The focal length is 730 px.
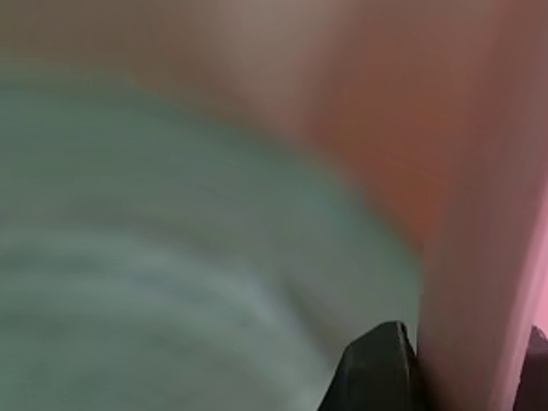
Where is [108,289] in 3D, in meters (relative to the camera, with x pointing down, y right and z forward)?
(0.014, -0.026, 0.119)

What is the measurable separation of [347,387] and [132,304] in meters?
0.059

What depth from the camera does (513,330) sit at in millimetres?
65

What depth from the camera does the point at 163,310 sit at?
125 millimetres

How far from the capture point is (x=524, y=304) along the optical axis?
0.212 ft

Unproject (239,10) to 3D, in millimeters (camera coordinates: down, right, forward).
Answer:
(-37, -6, 146)

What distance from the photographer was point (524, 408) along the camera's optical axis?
0.066 meters

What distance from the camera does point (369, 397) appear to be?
7.0 cm

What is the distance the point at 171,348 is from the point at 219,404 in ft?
0.046

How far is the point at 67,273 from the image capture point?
0.378 feet

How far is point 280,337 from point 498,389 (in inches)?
2.95

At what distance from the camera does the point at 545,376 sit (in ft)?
0.227

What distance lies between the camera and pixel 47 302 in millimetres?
114

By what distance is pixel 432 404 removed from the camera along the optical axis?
0.074 metres

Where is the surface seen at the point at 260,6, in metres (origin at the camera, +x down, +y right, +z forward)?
(-0.039, -0.002, 0.150)
